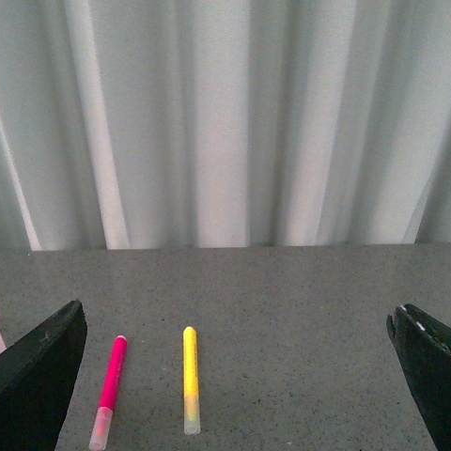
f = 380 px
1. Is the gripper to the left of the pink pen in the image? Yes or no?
no
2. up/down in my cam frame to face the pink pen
down
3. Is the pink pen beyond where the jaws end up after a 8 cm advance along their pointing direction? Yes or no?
yes
